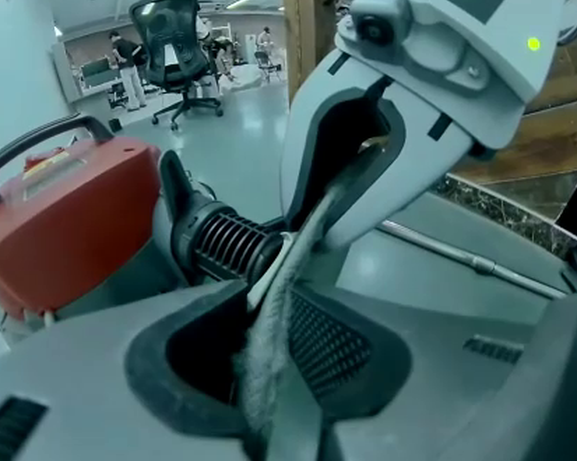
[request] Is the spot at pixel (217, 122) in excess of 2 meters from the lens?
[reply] Nope
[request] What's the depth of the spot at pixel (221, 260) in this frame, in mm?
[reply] 138
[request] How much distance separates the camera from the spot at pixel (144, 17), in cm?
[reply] 76.8
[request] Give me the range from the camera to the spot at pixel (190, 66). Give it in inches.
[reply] 46.2
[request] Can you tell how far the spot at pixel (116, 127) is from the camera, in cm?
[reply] 149.5
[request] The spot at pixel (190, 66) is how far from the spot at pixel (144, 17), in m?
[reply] 0.516
